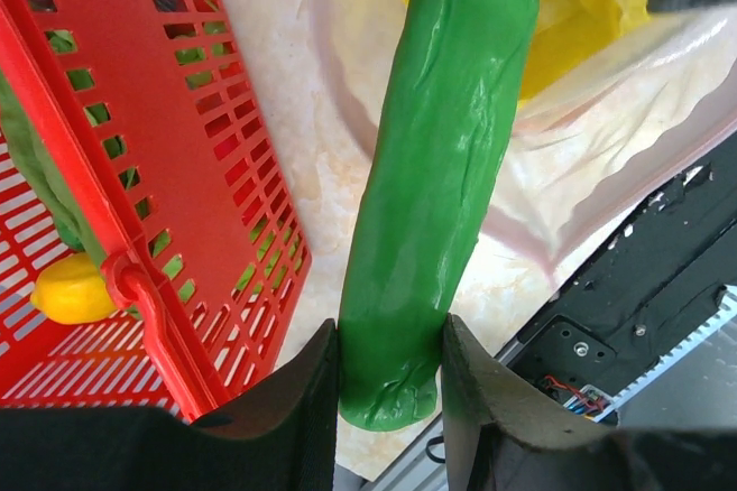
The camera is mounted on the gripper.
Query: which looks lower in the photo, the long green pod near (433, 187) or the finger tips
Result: The finger tips
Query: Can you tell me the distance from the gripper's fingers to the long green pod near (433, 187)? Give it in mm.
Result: Approx. 48 mm
